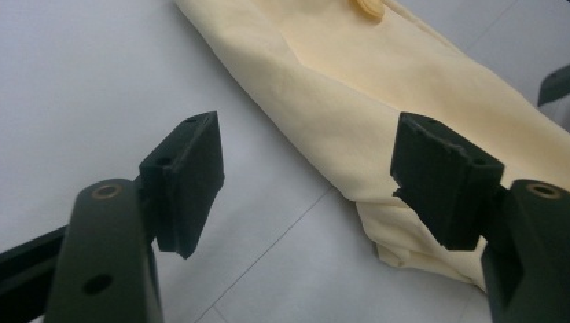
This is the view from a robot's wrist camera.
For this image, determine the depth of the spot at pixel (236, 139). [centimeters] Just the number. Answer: 17.2
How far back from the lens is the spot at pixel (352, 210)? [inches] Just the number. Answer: 6.6
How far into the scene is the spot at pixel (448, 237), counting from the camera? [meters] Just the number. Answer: 0.083
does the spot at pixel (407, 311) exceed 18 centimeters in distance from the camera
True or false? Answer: False
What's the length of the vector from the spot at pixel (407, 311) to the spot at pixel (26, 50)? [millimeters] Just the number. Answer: 250
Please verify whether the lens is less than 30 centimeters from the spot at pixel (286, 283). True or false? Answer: True
